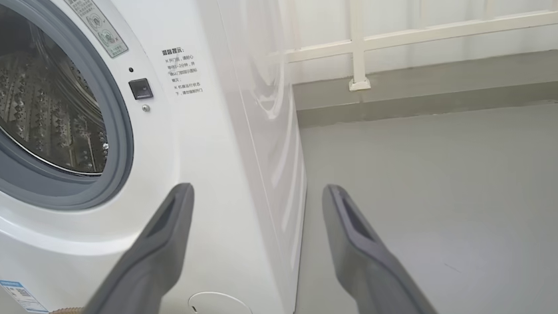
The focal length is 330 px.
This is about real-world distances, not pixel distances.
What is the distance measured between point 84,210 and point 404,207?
0.666 m

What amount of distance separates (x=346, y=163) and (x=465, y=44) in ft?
2.191

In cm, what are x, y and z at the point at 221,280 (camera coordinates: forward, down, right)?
(48.1, 18.5, -8.8)

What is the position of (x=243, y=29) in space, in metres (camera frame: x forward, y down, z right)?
(0.389, -0.151, -0.044)

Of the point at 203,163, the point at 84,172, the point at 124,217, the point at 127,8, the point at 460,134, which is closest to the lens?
the point at 127,8

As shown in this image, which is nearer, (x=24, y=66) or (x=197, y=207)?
(x=197, y=207)

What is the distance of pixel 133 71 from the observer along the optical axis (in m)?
0.337

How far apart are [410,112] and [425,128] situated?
0.282 ft

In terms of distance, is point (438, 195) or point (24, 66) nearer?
point (24, 66)

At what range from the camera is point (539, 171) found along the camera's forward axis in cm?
80.7

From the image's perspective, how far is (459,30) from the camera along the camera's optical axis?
3.638 feet

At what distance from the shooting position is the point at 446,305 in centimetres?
56.7

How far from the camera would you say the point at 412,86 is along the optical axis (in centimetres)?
116.3

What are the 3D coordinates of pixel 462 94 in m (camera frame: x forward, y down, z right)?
(1.070, -0.194, 0.563)

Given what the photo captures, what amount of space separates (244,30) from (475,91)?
92.4cm

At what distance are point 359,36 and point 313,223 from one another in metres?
0.684

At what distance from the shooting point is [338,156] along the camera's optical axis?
1.010m

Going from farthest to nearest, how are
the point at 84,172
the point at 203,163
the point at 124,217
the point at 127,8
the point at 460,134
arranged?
the point at 460,134 → the point at 84,172 → the point at 124,217 → the point at 203,163 → the point at 127,8

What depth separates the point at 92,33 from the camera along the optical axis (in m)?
0.319

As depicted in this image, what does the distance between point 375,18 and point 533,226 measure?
78.3cm

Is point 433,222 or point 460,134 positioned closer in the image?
point 433,222

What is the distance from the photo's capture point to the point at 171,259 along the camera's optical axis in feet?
0.269

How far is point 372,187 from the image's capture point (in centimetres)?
86.5
